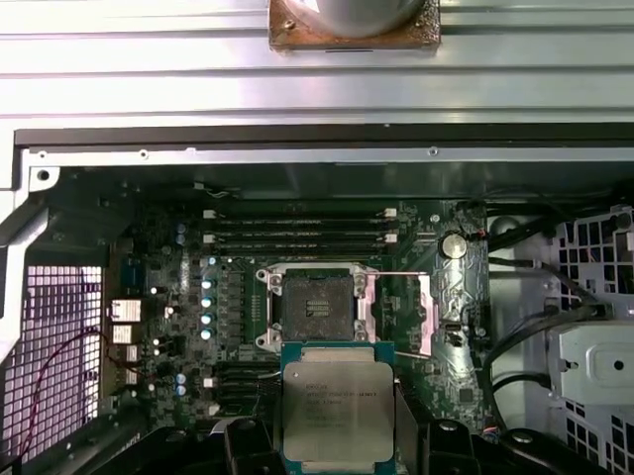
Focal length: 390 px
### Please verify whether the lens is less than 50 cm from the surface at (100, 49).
yes

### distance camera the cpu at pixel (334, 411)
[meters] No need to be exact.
It's roughly 0.15 m from the lens.

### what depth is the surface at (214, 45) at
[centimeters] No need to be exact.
Looks like 36 cm.

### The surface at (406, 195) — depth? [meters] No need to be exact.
The camera is 0.32 m from the surface at (406, 195).

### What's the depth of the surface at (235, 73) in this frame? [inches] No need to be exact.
About 14 in from the camera.

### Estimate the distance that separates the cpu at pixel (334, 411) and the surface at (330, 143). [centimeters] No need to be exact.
Around 12 cm.

